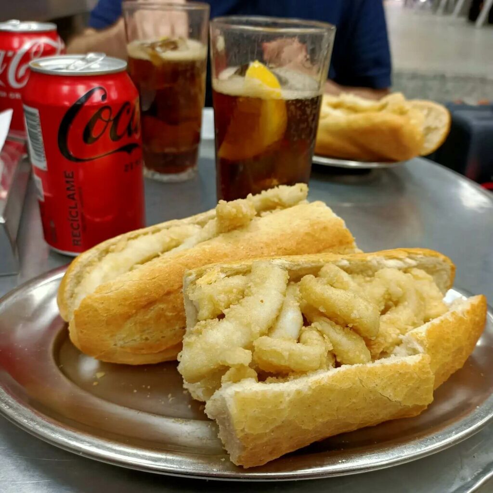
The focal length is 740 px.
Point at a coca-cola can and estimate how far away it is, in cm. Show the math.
Pixel: (84, 149)
Opposite edges: (76, 55), (92, 245)
Apparent span = sqrt((92 - 76)^2 + (245 - 55)^2) = 191 px
True span ≈ 11.6 cm
Distance = focal length * true span / apparent span = 740 * 11.6 / 191 = 44.9 cm
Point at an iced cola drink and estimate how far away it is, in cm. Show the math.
Pixel: (169, 103)
Opposite edges: (165, 37), (172, 180)
Apparent span = sqrt((172 - 165)^2 + (180 - 37)^2) = 143 px
True span ≈ 10.9 cm
Distance = focal length * true span / apparent span = 740 * 10.9 / 143 = 56.4 cm
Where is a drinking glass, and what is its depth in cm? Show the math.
Pixel: (266, 100)
Opposite edges: (254, 193), (278, 19)
Apparent span = sqrt((278 - 254)^2 + (193 - 19)^2) = 176 px
True span ≈ 11.5 cm
Distance = focal length * true span / apparent span = 740 * 11.5 / 176 = 48.4 cm
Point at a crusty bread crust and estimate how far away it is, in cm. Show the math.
Pixel: (344, 386)
Opposite edges: (221, 431), (485, 300)
Apparent span = sqrt((485 - 221)^2 + (431 - 300)^2) = 295 px
True span ≈ 13.9 cm
Distance = focal length * true span / apparent span = 740 * 13.9 / 295 = 34.9 cm
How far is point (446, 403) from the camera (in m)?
0.376
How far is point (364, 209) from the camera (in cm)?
60.2
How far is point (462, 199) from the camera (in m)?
0.629
